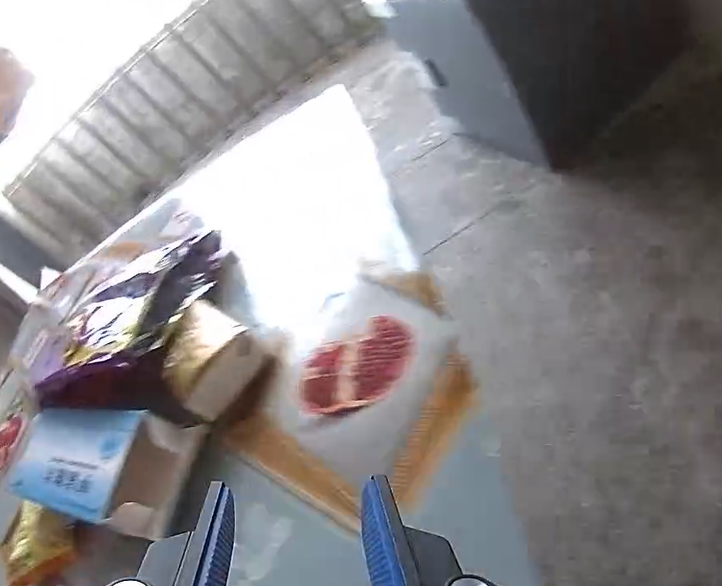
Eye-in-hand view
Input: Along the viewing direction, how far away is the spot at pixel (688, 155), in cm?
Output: 78.9 cm
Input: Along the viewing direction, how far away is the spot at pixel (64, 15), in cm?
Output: 172.3 cm
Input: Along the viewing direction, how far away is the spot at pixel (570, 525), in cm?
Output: 55.1 cm
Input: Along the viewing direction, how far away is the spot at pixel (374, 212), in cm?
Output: 31.1 cm
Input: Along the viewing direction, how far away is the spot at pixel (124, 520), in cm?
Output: 22.5 cm
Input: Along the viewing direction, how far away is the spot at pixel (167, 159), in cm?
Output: 229.4 cm
